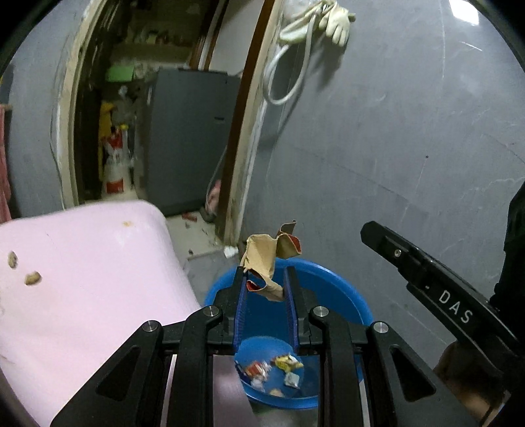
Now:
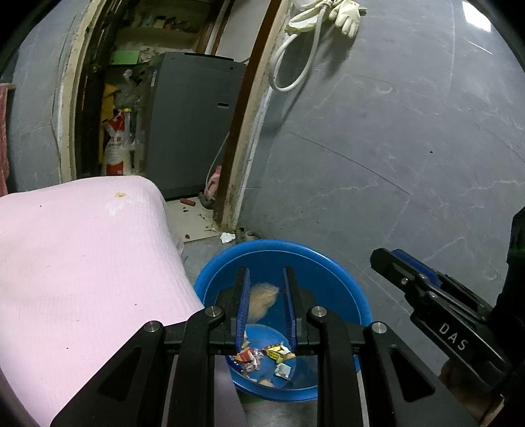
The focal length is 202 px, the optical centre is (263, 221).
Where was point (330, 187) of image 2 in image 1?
[329, 197]
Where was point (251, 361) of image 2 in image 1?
[260, 373]
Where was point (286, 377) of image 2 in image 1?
[295, 386]
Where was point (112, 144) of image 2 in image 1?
[111, 161]
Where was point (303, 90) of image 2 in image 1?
[298, 102]
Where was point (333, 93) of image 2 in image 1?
[328, 103]
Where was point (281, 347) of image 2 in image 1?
[288, 357]
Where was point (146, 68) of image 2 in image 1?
[141, 85]
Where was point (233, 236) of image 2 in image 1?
[236, 250]
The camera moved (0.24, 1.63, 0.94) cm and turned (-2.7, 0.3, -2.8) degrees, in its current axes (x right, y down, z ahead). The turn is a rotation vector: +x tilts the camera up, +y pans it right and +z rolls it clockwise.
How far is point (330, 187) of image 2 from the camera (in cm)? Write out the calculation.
In image 1: (329, 197)
Lens distortion: small
With the camera's turn undone = (329, 197) rotated by (2.7, -0.3, 2.8) degrees = (330, 191)
Parallax in y = 191 − 187 = 4 px, too small to triangulate
Depth by eye ≈ 67.4 cm
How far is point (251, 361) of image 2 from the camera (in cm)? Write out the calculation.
In image 1: (260, 373)
Lens distortion: too large to triangulate
Depth by eye ≈ 38.0 cm
